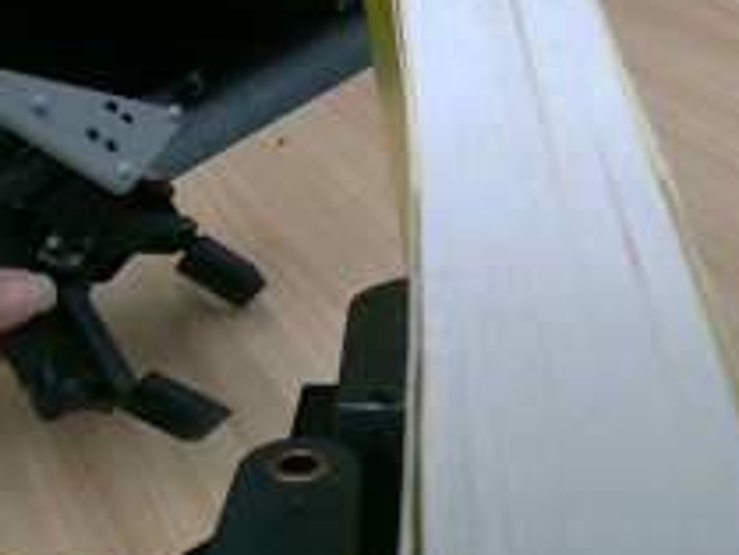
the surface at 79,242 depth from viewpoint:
30.6 centimeters
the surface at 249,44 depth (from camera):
160.9 centimeters
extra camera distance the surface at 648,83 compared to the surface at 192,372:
6.1 centimeters
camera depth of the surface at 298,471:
7.7 centimeters
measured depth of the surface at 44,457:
37.1 centimeters
